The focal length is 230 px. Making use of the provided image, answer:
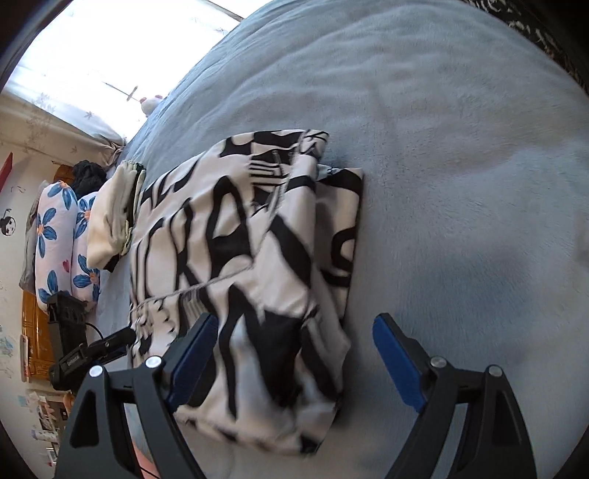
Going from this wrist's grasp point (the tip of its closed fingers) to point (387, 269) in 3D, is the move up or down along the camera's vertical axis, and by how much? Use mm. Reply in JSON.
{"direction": "up", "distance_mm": 26}

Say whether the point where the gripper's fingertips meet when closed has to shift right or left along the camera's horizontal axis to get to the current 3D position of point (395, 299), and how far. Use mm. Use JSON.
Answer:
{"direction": "right", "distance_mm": 60}

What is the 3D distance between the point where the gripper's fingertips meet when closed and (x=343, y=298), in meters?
0.035

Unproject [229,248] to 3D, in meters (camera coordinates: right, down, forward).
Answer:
(-0.046, -0.003, 0.152)

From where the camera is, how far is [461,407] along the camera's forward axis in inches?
3.30

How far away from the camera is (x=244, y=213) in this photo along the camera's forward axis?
0.517 feet

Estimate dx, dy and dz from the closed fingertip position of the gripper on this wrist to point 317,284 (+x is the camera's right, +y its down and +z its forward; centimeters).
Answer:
(1.2, -1.9, 0.3)

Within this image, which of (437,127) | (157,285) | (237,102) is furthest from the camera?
(237,102)

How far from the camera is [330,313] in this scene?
130 millimetres

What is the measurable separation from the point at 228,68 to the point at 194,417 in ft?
2.045

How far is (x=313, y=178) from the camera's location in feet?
0.453

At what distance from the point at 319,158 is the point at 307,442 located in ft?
0.587

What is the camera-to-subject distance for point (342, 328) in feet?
0.464

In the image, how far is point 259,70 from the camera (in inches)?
11.99

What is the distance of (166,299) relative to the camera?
172mm

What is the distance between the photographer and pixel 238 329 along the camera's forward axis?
12.5 cm

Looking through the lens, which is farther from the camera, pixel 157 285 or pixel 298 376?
pixel 157 285

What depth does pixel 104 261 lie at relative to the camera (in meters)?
0.530

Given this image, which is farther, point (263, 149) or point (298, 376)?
point (263, 149)

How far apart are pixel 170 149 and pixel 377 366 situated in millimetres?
559

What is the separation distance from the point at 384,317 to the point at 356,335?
3.8cm

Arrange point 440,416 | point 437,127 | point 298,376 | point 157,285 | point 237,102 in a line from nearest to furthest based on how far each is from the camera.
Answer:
point 440,416 < point 298,376 < point 437,127 < point 157,285 < point 237,102

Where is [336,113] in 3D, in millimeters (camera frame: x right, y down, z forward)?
(40, -137, 188)

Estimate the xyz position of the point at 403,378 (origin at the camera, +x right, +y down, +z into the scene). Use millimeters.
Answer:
(43, 50, 74)

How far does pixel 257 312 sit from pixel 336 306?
0.051 metres

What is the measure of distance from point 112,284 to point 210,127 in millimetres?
572

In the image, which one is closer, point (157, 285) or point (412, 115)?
point (412, 115)
